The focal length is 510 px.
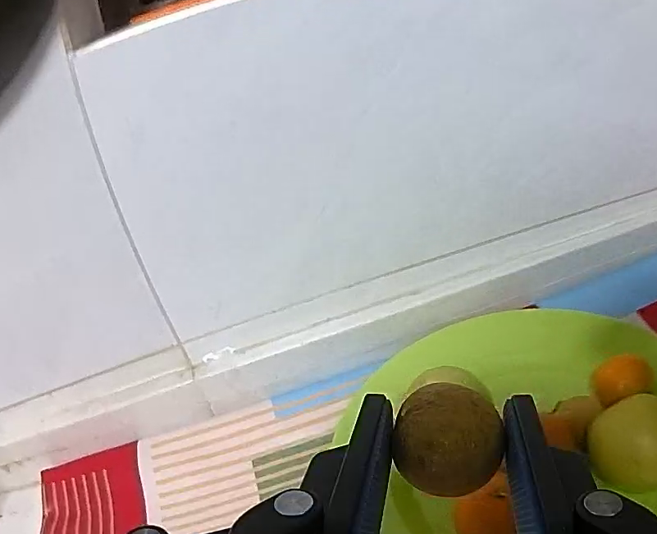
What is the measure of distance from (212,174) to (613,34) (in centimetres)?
26.5

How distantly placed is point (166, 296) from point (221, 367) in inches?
2.24

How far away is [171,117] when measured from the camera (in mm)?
249

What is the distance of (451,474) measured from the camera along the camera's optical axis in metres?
0.105

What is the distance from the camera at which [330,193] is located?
28.7cm

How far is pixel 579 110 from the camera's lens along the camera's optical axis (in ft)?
0.947

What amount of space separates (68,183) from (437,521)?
0.855 feet

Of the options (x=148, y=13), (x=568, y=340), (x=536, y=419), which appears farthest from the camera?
(x=568, y=340)

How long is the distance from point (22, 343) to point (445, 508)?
0.910 ft

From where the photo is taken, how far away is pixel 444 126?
28.0 centimetres

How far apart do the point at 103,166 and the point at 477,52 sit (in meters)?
0.217

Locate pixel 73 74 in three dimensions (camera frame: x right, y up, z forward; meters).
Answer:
(-0.138, 0.097, 0.225)

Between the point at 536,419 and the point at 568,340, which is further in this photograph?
the point at 568,340

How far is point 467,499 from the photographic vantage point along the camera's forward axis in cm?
19.6

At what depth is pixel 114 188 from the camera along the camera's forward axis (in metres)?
0.259

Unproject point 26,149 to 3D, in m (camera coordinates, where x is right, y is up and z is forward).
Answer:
(-0.170, 0.063, 0.236)

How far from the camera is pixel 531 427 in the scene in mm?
99

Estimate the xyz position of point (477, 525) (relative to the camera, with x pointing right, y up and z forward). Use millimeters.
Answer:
(59, -110, 187)

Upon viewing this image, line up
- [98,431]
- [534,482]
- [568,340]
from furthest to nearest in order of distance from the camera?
[98,431], [568,340], [534,482]

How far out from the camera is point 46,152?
240 mm

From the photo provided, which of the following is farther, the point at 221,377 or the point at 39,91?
the point at 221,377

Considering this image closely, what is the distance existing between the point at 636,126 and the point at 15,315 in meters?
0.441

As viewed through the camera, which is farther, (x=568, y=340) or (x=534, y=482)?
(x=568, y=340)
